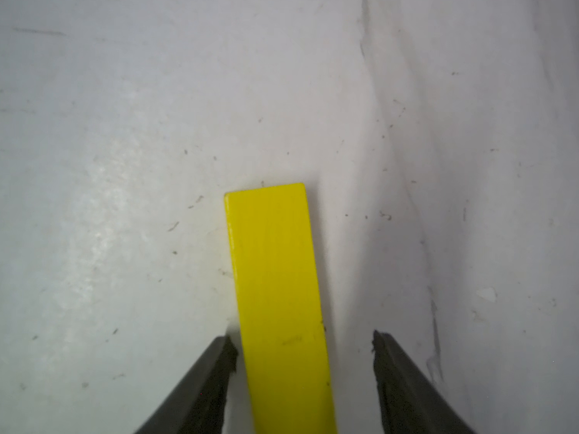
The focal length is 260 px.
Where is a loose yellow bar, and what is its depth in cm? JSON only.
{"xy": [275, 276], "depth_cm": 9.0}
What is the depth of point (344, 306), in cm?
11.0
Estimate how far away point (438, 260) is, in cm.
12.1
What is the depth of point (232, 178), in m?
0.103
